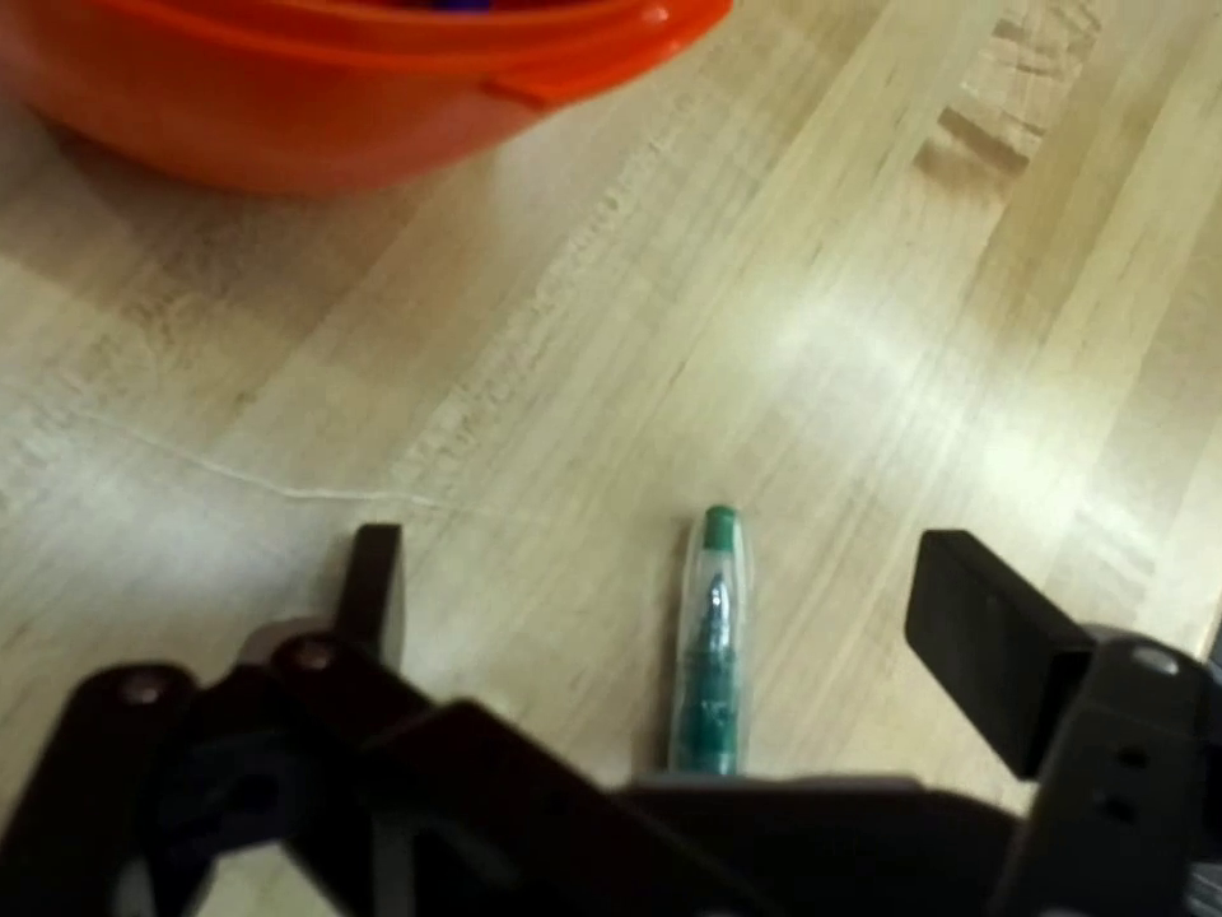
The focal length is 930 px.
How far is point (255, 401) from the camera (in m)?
0.165
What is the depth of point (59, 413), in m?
0.154
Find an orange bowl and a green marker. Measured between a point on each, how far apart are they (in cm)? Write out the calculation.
Orange bowl: pixel (284, 113), depth ≈ 10.8 cm
Green marker: pixel (710, 643), depth ≈ 17.8 cm
Gap in the image plane ≈ 10.0 cm
Depth gap = 17.8 - 10.8 = 7.0 cm
Total distance = √(gap in the image plane² + depth gap²) = √(10.0² + 7.0²) = 12.2 cm
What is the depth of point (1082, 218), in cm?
23.9
